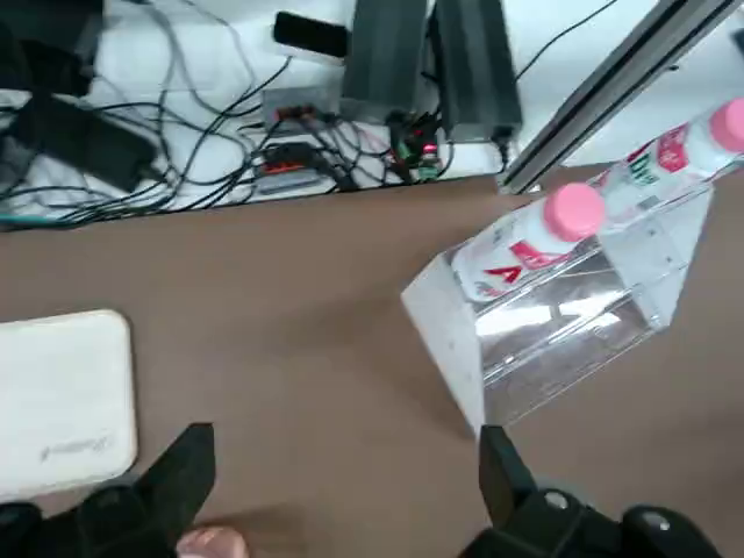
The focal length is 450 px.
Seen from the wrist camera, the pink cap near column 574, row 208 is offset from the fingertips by 14.4 centimeters to the right.
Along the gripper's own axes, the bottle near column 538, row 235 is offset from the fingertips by 12.6 centimeters to the right, 6.5 centimeters up and 18.7 centimeters forward.
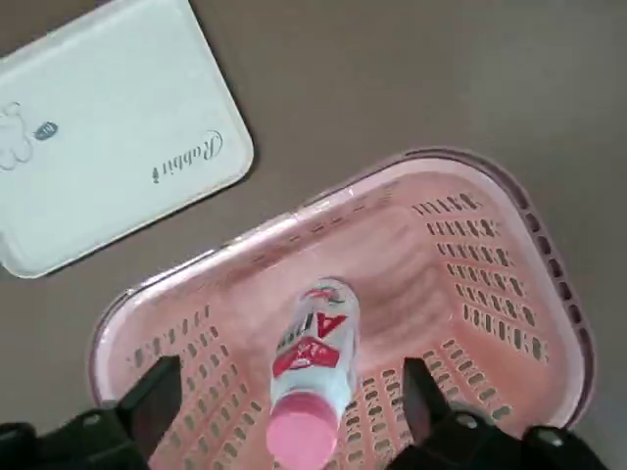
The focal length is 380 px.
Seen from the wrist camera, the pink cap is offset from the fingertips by 0.2 centimeters to the right.
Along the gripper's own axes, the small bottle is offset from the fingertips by 0.7 centimeters to the right, 2.1 centimeters down and 4.1 centimeters forward.
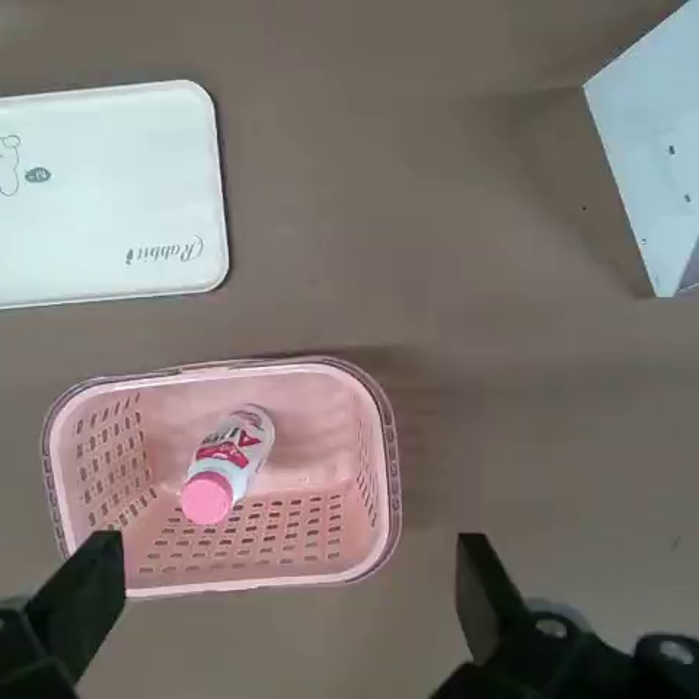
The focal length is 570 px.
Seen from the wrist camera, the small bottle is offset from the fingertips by 7.7 centimeters to the left.
